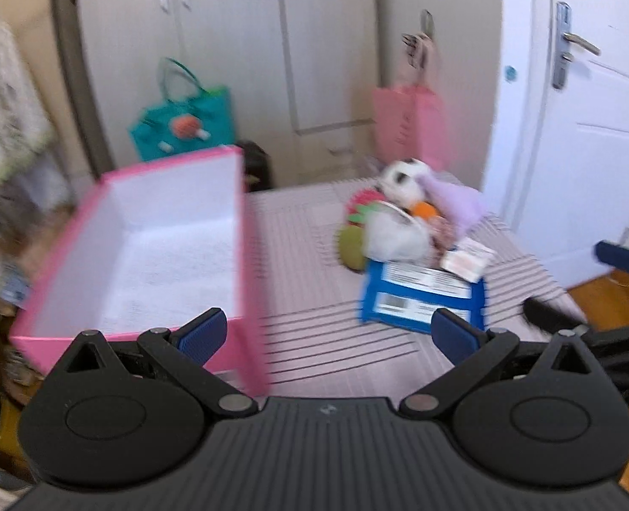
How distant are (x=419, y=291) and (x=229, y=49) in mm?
985

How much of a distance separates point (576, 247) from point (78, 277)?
1341mm

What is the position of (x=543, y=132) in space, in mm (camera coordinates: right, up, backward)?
(554, 289, -575)

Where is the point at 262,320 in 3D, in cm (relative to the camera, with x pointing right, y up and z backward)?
(-5.3, -6.5, -31.2)

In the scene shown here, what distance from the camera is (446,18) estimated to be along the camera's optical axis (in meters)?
0.584

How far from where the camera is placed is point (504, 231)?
39.0 centimetres

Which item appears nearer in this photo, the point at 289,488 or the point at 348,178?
the point at 289,488

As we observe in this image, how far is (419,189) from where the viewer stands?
1.316ft

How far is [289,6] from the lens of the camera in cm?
81.0

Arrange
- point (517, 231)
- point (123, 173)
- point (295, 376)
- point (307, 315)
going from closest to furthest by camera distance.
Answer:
point (295, 376) < point (307, 315) < point (123, 173) < point (517, 231)

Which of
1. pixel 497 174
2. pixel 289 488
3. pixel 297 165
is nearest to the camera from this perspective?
pixel 289 488

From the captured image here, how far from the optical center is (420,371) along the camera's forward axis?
0.834 feet

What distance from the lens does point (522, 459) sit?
37mm

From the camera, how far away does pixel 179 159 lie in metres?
0.379

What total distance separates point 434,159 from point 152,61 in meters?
0.943

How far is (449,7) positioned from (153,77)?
36.24 inches

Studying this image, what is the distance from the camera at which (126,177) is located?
0.373 meters

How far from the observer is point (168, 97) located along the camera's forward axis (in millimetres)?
880

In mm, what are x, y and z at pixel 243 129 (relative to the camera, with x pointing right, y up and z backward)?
(-256, 449, -1051)

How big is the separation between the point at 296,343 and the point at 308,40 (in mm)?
1026

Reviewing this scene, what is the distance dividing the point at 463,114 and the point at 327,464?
0.813m

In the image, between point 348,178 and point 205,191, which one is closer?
point 205,191

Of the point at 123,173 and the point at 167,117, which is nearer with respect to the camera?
the point at 123,173
